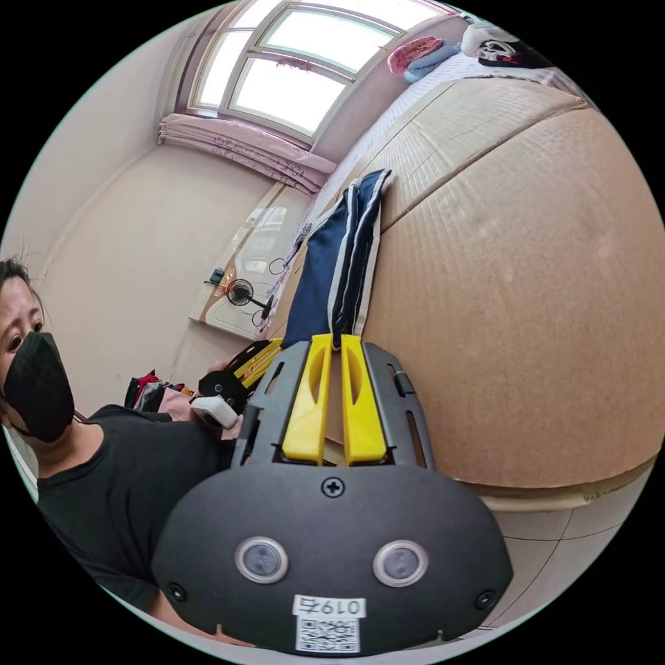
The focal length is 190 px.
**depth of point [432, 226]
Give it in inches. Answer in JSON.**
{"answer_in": 8.2}

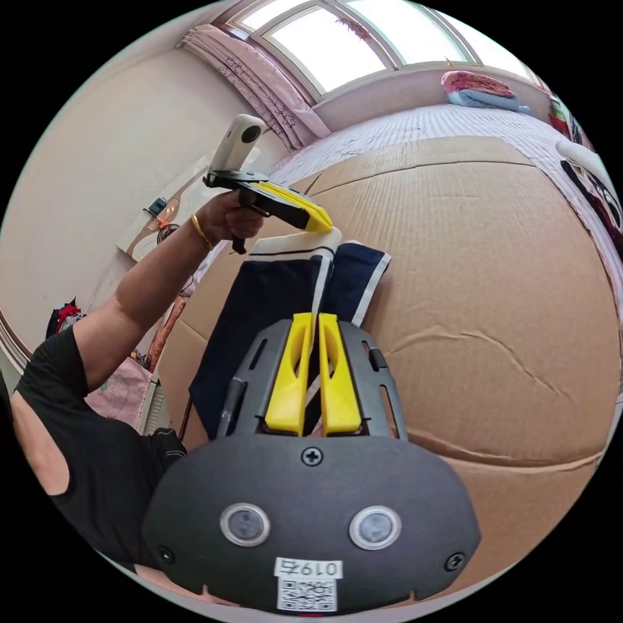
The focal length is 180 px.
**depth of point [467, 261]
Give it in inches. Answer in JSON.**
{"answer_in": 7.9}

